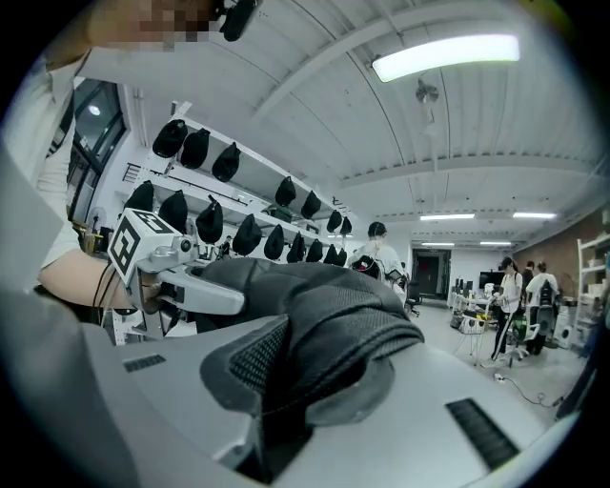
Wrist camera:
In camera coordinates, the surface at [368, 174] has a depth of 2.34 m.
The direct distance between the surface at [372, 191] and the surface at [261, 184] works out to 2.56 m.
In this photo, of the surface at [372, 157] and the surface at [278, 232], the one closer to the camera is the surface at [278, 232].
